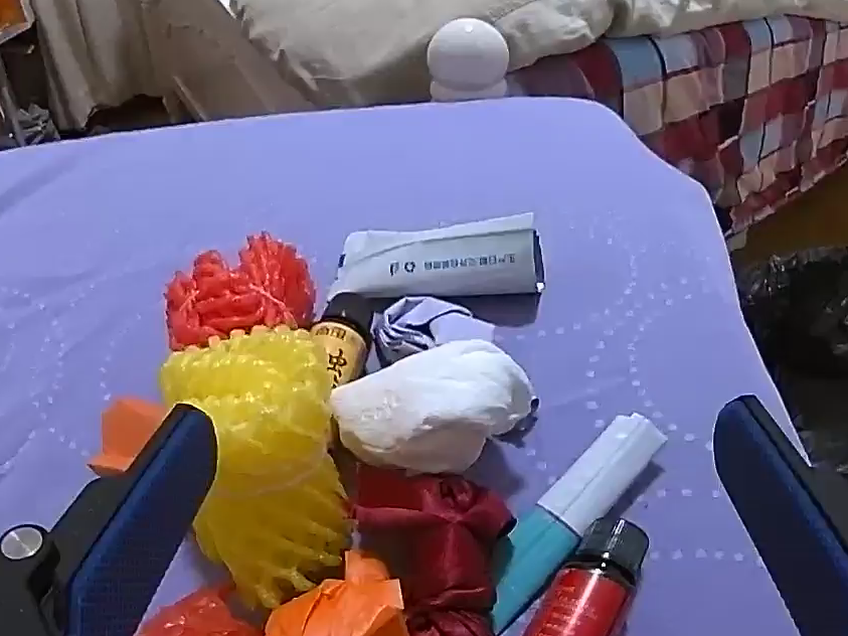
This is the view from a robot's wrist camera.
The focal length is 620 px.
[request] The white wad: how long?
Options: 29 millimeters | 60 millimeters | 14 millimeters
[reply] 60 millimeters
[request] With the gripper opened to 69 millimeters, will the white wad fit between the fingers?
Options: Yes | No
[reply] Yes
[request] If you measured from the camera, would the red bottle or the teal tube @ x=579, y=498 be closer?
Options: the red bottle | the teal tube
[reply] the red bottle
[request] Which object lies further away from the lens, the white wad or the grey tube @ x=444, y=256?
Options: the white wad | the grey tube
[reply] the grey tube
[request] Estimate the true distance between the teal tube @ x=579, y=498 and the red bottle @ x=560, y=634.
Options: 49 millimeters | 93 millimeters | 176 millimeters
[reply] 49 millimeters
